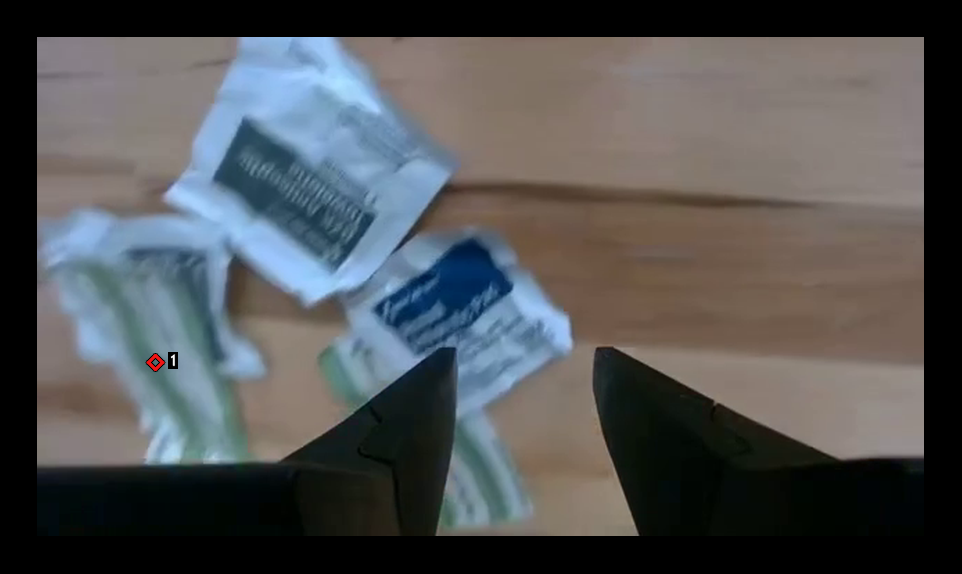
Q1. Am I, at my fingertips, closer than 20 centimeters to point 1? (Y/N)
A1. Y

